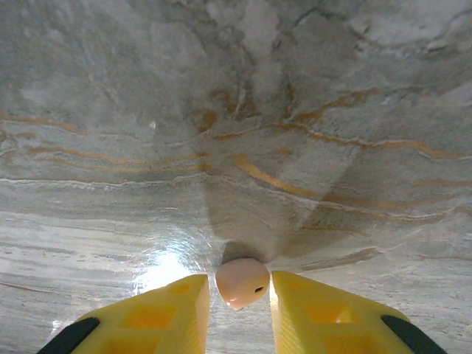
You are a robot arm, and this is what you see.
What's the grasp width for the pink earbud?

1.6 cm

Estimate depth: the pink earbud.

8.7 cm

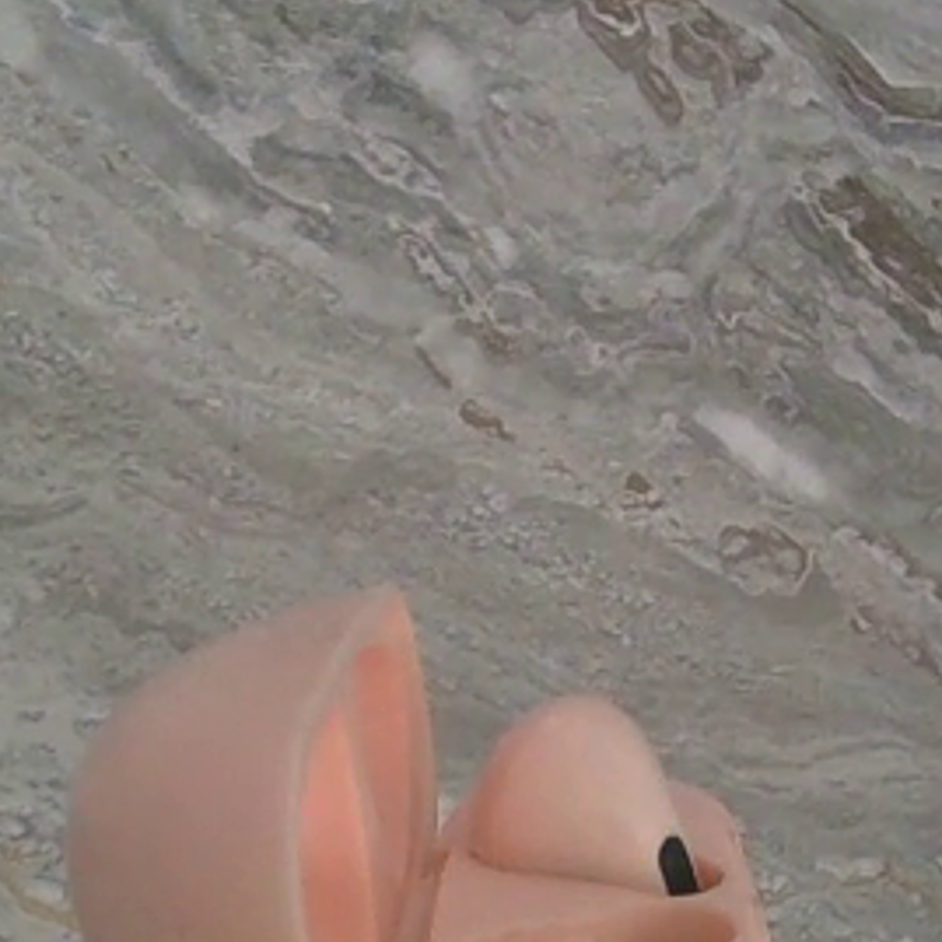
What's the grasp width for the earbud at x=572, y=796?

1.2 cm

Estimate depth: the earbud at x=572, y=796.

8.6 cm

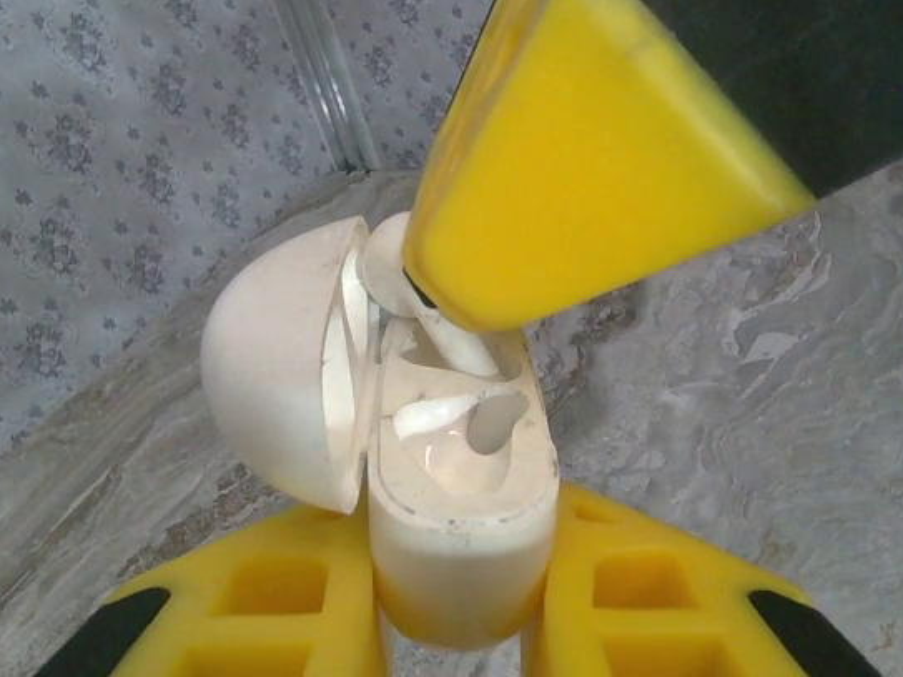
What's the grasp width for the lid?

1.9 cm

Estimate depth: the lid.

7.0 cm

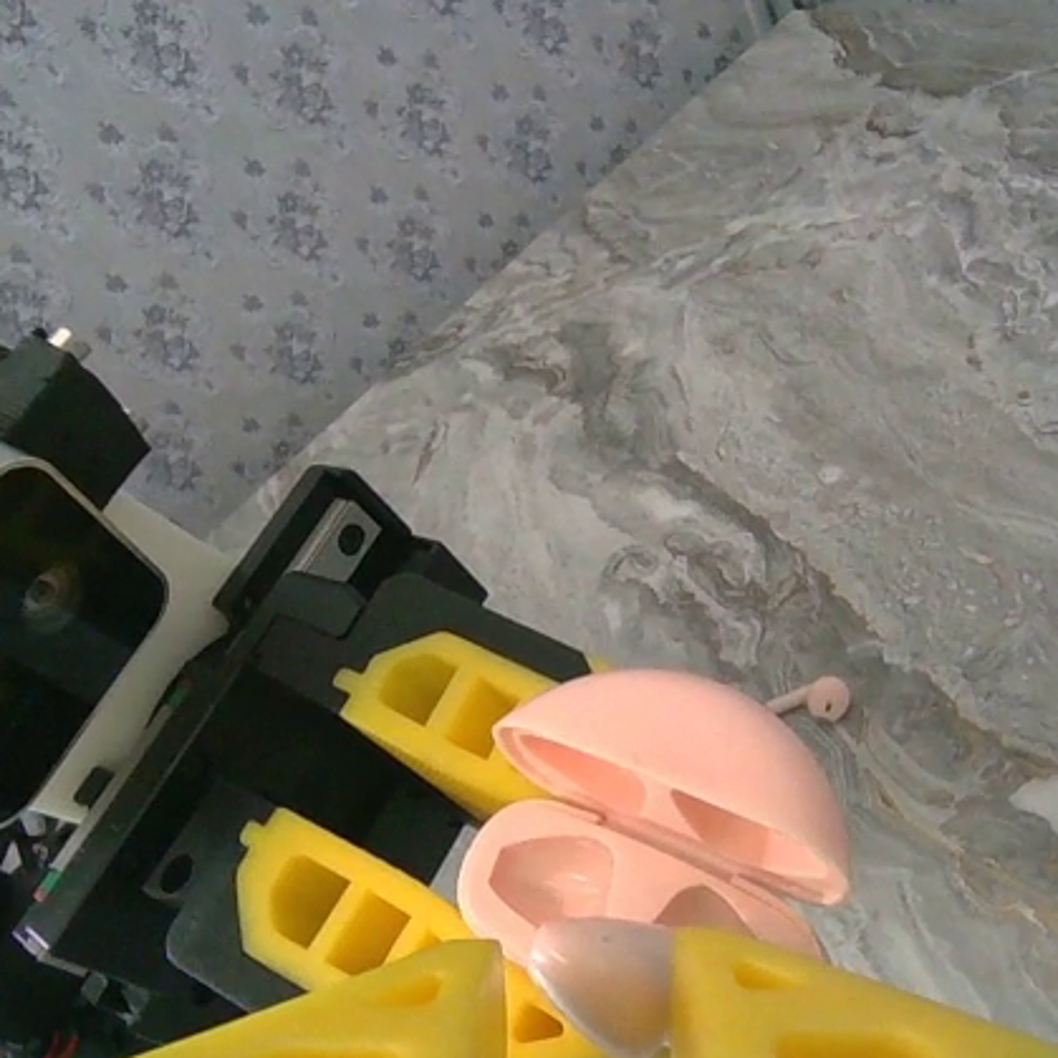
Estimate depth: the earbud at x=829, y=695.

36.9 cm

